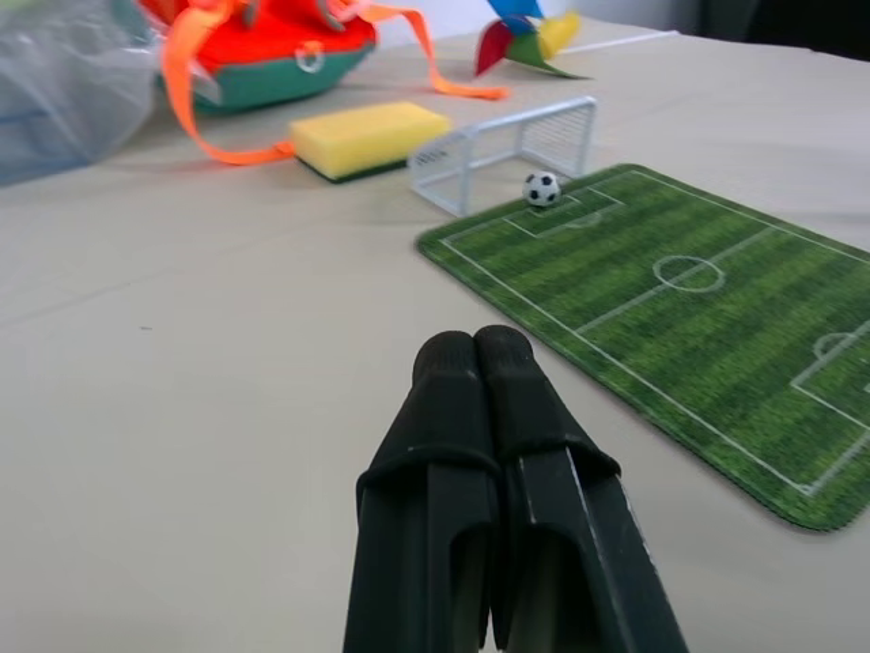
Query: What's the ball seen at 540,187's width (m)? A rough figure will do. Answer in a sentence.
Result: The ball seen at 540,187 is approximately 0.02 m in width.
Query: Pick the nearer of the ball seen at 540,187 and the goal seen at 507,148. Answer in a sentence.
Result: Between the ball seen at 540,187 and the goal seen at 507,148, the lens is nearest to the ball.
